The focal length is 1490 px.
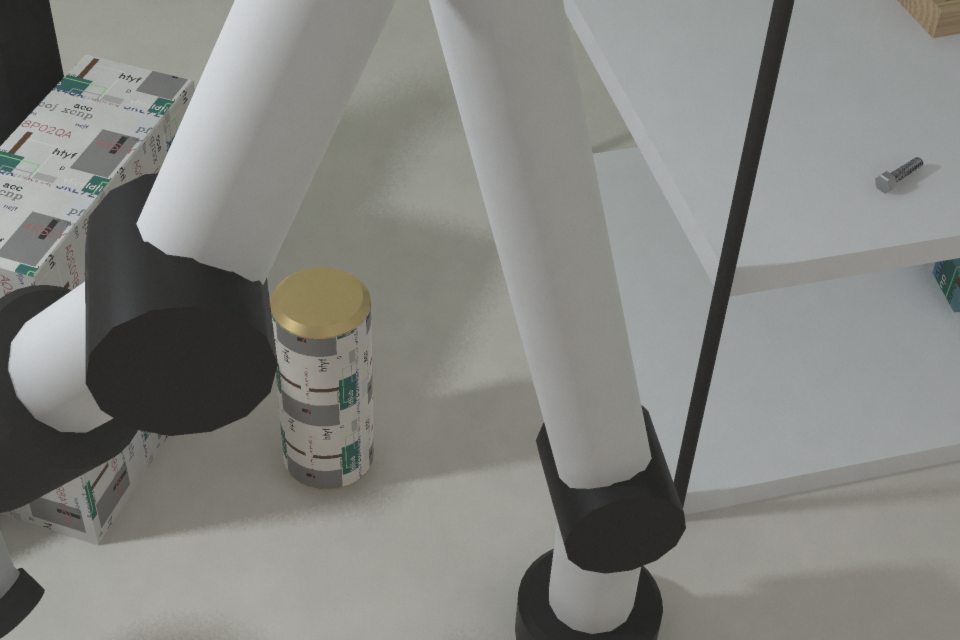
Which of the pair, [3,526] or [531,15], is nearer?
[531,15]

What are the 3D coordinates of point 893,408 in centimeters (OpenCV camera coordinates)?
(25.1, 5.4, 90.3)

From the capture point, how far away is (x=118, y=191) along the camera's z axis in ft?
1.572

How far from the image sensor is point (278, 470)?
34.35 inches

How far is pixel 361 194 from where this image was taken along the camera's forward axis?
3.444 ft

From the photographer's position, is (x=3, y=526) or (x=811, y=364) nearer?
(x=3, y=526)

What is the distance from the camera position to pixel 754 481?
859 millimetres

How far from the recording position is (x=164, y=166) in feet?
1.505

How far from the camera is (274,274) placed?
989 mm

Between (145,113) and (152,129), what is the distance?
0.046 ft

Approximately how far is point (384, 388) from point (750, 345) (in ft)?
0.758

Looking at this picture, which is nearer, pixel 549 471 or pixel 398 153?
pixel 549 471

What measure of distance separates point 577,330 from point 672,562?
28.3cm

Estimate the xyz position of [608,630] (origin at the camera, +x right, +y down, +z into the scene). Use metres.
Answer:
(0.066, 0.159, 0.762)

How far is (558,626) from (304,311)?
0.209m

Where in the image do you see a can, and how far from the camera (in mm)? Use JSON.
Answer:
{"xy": [324, 376], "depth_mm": 790}

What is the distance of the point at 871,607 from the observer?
821mm

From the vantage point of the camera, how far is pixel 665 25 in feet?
2.856
